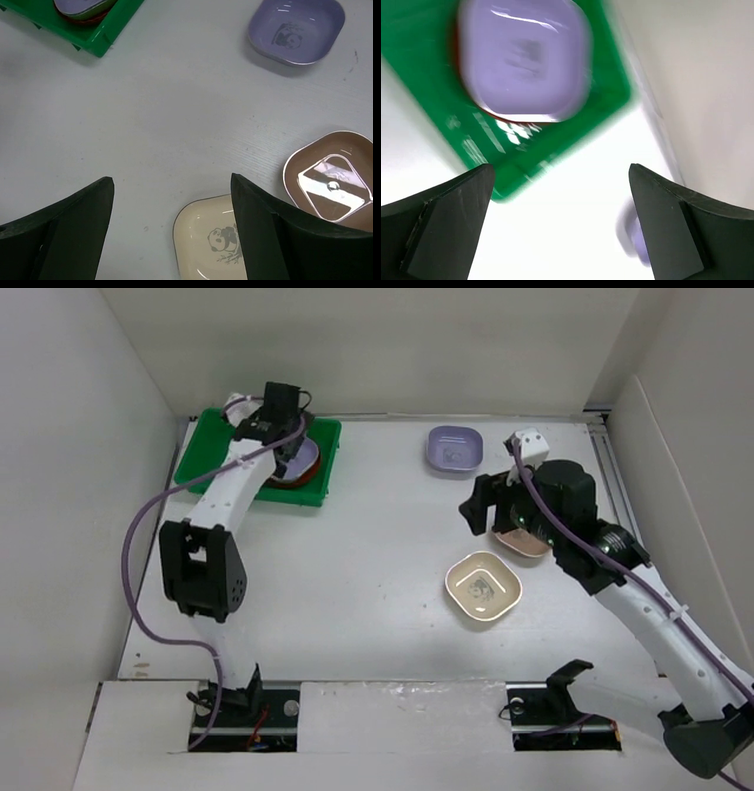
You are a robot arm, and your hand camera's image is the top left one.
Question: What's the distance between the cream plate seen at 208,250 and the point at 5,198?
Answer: 39 centimeters

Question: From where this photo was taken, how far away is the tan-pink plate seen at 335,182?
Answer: 39 centimeters

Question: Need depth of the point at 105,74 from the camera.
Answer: 51 centimeters

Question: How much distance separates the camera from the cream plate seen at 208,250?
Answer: 39 centimeters

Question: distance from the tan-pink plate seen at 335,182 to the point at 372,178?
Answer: 5 centimeters

